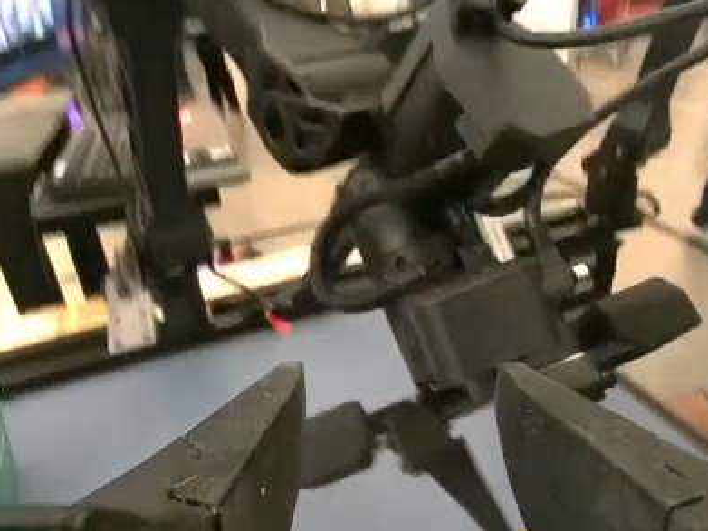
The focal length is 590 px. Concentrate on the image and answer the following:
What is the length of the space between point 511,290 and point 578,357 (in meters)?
0.042

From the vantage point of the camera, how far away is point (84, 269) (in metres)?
1.029

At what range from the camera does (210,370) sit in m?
0.608

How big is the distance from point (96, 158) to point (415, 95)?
0.926m

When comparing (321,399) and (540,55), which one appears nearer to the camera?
(540,55)

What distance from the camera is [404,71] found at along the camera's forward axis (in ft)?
0.778

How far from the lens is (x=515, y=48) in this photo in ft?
0.760

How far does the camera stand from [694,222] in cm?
266.7

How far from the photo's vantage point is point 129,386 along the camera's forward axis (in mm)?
593

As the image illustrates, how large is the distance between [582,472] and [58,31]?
132.0 centimetres

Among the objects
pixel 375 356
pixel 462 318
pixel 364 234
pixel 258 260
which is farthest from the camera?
pixel 258 260

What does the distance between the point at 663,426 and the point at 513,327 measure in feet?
1.112

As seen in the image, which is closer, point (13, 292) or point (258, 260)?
point (258, 260)

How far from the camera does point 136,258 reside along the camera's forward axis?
60.0 cm

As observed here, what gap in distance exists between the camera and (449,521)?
42.1 cm

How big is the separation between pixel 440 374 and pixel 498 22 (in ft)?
0.460

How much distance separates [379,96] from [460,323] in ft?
0.372

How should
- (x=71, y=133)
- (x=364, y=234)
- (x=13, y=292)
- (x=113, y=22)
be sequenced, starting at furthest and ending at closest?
(x=71, y=133), (x=13, y=292), (x=113, y=22), (x=364, y=234)

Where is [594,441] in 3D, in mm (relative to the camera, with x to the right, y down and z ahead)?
(30, 22, 73)

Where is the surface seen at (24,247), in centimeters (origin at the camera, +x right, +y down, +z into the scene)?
(-53.5, -2.9, 94.4)

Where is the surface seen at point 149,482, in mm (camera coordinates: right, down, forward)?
(-22, 23, 62)

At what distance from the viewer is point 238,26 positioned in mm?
324

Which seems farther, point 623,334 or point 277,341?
point 277,341
